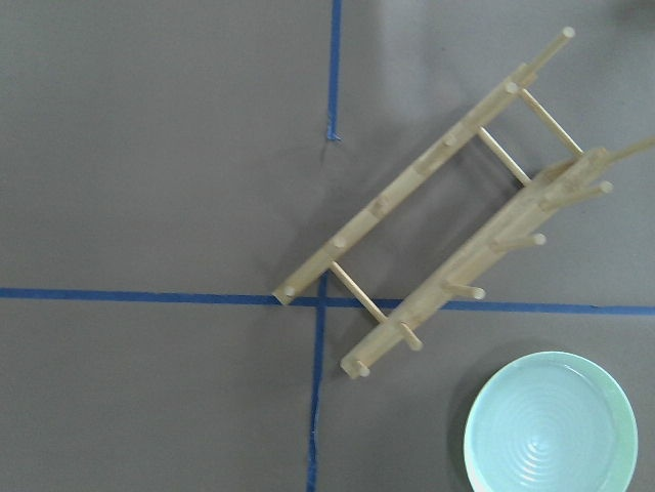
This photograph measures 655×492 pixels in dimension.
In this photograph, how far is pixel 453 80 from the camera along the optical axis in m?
0.528

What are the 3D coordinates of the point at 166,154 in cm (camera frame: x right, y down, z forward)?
(-16.9, -9.8, 49.8)

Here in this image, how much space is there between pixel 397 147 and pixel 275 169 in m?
0.135

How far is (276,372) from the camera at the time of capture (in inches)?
19.24

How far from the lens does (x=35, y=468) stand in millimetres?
463

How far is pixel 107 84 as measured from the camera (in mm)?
499

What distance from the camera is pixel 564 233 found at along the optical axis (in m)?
0.526

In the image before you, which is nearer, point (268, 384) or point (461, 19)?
point (268, 384)

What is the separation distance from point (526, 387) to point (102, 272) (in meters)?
0.457

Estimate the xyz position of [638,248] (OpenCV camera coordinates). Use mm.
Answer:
(348, 1, 531)

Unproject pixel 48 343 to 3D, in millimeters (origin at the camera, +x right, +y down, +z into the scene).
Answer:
(-278, 96, 473)

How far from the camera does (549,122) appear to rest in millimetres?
529

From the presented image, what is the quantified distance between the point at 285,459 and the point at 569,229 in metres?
0.393

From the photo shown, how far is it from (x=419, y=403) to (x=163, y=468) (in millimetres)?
267

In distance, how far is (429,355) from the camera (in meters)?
0.503

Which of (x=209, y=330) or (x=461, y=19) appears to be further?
(x=461, y=19)

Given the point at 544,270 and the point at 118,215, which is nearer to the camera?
the point at 118,215

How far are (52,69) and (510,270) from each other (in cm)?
53.1

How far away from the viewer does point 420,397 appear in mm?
499

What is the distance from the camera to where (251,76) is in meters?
0.512

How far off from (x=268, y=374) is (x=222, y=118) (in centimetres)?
27.3
